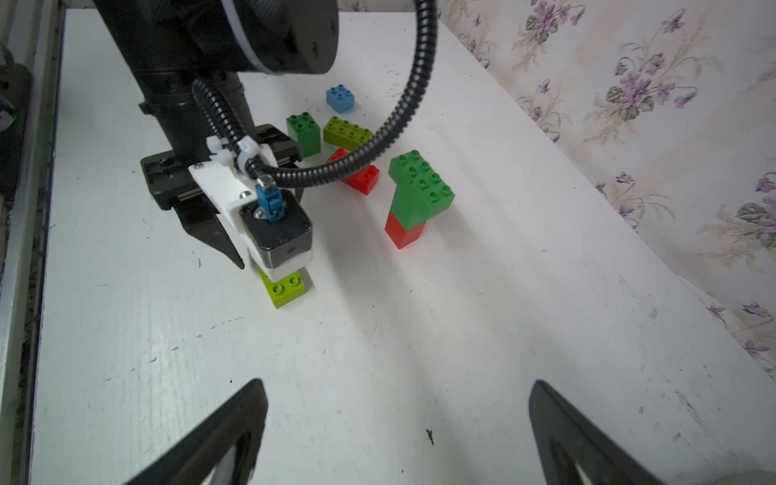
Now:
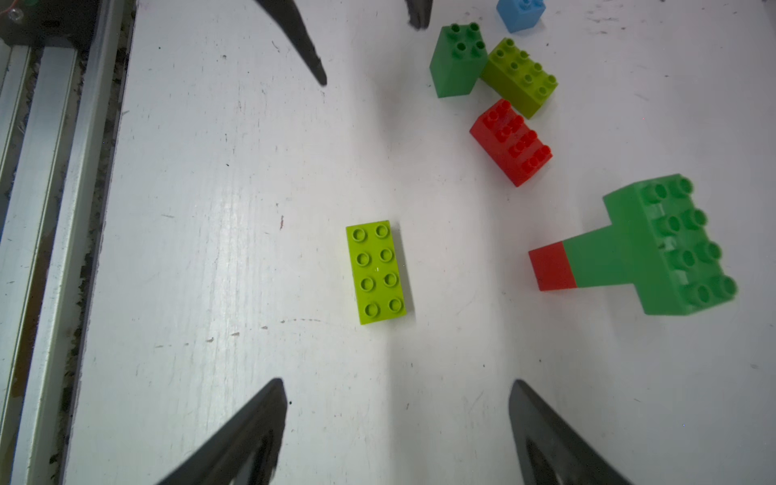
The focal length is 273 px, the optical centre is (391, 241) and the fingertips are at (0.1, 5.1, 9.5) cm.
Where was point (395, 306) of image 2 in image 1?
[295, 281]
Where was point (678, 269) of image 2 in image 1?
[423, 190]
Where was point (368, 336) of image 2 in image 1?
[283, 315]
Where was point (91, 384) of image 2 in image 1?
[44, 431]
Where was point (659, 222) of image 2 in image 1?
[408, 171]
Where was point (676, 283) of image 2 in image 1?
[424, 196]
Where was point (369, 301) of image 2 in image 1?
[274, 284]
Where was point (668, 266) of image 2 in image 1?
[418, 190]
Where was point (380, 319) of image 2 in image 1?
[289, 298]
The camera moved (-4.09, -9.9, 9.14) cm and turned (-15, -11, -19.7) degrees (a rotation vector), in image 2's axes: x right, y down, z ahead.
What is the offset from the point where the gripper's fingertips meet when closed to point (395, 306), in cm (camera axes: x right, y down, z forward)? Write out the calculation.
In image 1: (295, 281)
Lens distortion: small
Corrected for the turn = (295, 281) rotated by (15, 11, 19.7) degrees = (354, 185)
Shift in y = 185 - 306 = -121 px
Pixels from centre = 185 - 241 = -56 px
Depth = (focal length × move down - pixels from centre × move ahead) / shift = (273 × (-9.9) - (-56) × 9.14) / (-121) = (-2702.7 - (-511.84)) / (-121) = -2190.86 / (-121) = 18.1 cm
Right of the camera ≈ 0.3 cm
Down from the camera ≈ 4.1 cm
Offset = (right, down, depth) - fingertips = (0.3, 4.1, 18.1) - (0.1, 5.1, 9.5) = (0.2, -1.0, 8.6) cm
Between the fingers? no
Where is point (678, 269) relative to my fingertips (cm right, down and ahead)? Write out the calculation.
In image 1: (423, 190)
Lens distortion: small
Corrected for the turn = (423, 190) rotated by (15, 11, 19.7) degrees = (514, 133)
Shift in x = 514 - 678 = -164 px
Pixels from centre = 514 - 391 = 123 px
Depth = (focal length × move right - pixels from centre × move ahead) / shift = (273 × (-4.09) - 123 × 9.14) / (-164) = (-1116.57 - 1124.22) / (-164) = -2240.79 / (-164) = 13.7 cm
Right of the camera = (x - centre x) × depth / focal length = (678 - 391) × 13.7 / 273 = 14.4 cm
Down from the camera = (y - centre y) × depth / focal length = (269 - 241) × 13.7 / 273 = 1.4 cm
Offset = (right, down, depth) - fingertips = (14.4, 1.4, 13.7) - (0.1, 5.1, 9.5) = (14.3, -3.7, 4.2) cm
Between the fingers? no
